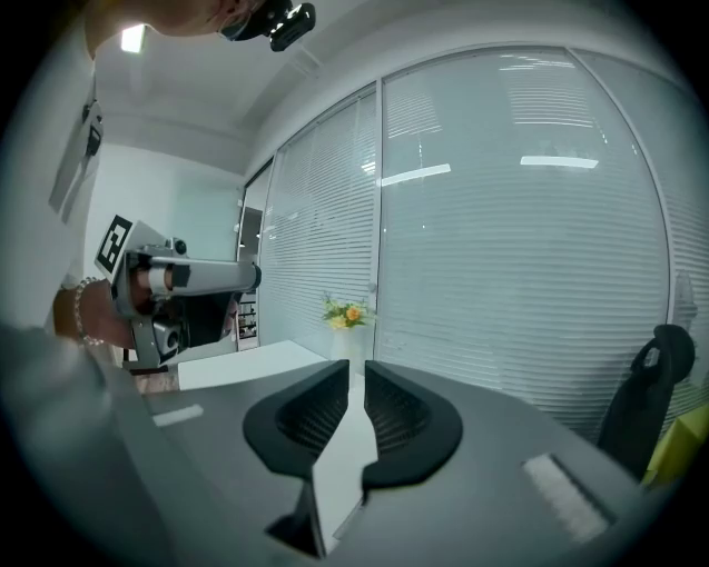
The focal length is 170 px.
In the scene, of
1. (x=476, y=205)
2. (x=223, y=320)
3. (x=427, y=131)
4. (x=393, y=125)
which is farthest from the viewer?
(x=393, y=125)

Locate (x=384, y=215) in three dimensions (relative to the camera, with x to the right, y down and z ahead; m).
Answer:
(0.119, -0.270, 0.628)

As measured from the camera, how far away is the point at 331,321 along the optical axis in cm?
56.2

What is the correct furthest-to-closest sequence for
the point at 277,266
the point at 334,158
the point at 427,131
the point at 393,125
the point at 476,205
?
the point at 277,266 → the point at 334,158 → the point at 393,125 → the point at 427,131 → the point at 476,205

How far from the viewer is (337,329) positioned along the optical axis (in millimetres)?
560

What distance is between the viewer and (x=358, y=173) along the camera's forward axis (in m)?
0.713

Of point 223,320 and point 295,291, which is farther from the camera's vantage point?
point 295,291

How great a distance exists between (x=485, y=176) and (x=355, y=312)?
61.9 centimetres

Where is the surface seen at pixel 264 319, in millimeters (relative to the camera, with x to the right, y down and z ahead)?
(-723, 293, 1246)

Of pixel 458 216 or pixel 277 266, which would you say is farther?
pixel 277 266

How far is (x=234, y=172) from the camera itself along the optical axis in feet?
5.745

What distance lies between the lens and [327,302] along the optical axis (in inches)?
23.20

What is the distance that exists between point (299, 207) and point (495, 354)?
1204mm

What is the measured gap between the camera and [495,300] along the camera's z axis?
39.9 cm

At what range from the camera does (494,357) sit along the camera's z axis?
15.44 inches

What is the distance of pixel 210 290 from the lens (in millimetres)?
119

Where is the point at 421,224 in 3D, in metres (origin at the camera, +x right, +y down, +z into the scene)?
(0.233, -0.207, 0.542)

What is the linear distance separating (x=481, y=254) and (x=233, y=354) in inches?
43.81

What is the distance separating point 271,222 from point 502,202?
56.90 inches

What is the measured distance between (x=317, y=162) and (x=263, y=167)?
3.639 feet

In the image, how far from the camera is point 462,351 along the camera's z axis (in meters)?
0.455

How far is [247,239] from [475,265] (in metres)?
2.786

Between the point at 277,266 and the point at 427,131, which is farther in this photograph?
the point at 277,266
